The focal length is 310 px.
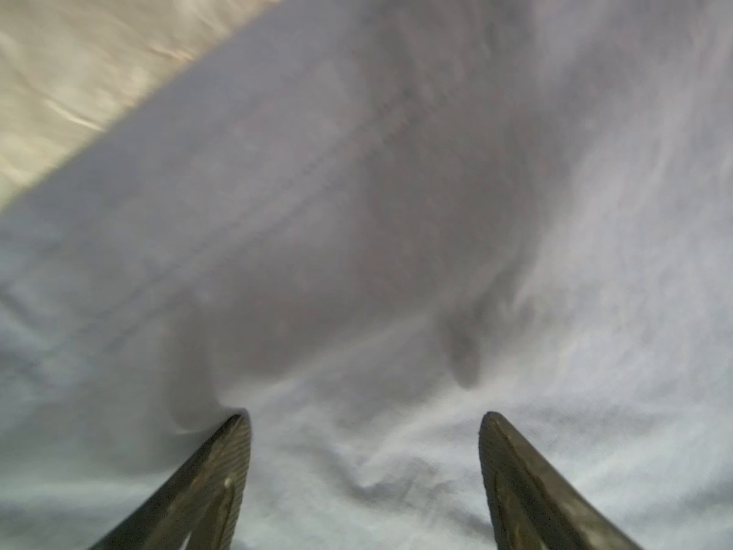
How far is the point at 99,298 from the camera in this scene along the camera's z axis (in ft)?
0.264

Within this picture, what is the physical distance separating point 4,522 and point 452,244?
15.3 cm

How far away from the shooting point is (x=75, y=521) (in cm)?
9.5

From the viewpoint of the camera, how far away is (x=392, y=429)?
4.56 inches

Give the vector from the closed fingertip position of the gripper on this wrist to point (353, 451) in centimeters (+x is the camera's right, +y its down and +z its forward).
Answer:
(-0.4, 1.2, 1.9)

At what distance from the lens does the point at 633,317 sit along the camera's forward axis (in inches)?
5.01

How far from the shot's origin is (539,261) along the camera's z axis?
11.2 cm

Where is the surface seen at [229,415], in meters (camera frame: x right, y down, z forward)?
(-0.043, 0.041, 0.098)

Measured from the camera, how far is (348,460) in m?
0.114

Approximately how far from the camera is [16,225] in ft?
0.237

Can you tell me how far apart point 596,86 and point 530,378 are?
100mm

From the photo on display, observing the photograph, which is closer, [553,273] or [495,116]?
[495,116]

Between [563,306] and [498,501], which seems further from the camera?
[563,306]

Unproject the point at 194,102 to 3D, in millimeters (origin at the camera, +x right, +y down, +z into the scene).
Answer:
(-42, -40, 74)

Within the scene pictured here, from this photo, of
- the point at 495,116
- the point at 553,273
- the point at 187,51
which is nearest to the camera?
the point at 187,51

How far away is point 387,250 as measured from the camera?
0.097m

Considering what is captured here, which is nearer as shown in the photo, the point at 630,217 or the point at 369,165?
the point at 369,165

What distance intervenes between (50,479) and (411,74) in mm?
149

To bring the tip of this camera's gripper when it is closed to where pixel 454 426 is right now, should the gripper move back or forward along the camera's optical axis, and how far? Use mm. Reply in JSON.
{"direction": "forward", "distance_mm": 28}

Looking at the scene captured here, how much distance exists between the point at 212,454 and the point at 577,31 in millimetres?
152

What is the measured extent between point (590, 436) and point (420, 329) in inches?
4.01

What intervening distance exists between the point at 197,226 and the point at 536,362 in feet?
0.424

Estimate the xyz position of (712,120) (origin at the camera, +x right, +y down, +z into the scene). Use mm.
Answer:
(126, -53, 111)

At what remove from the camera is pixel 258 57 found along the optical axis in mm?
75

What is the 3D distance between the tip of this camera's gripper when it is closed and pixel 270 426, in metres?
0.032

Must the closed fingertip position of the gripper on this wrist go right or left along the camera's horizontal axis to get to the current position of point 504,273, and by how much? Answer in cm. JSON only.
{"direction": "right", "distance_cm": 5.0}

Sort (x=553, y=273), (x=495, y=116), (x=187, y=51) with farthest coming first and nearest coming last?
(x=553, y=273)
(x=495, y=116)
(x=187, y=51)
